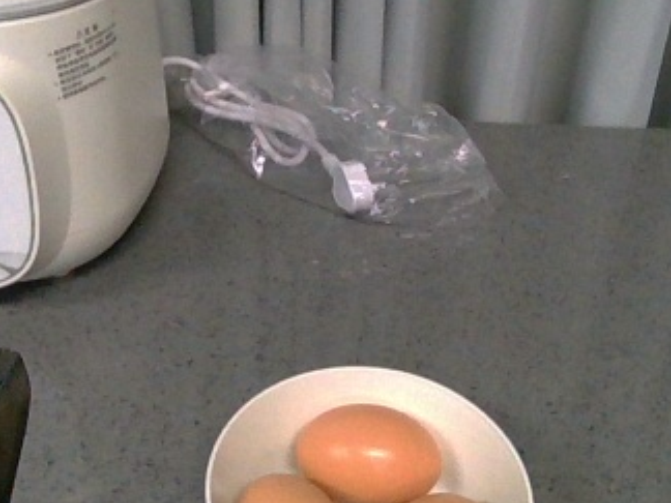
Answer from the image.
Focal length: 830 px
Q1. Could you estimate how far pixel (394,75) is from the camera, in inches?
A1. Roughly 26.1 in

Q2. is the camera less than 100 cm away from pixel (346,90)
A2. Yes

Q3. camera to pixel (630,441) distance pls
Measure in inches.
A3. Roughly 15.6 in

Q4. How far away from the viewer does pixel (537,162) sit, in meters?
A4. Roughly 0.620 m

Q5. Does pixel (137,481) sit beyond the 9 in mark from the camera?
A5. Yes

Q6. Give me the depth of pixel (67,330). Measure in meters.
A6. Roughly 0.438 m

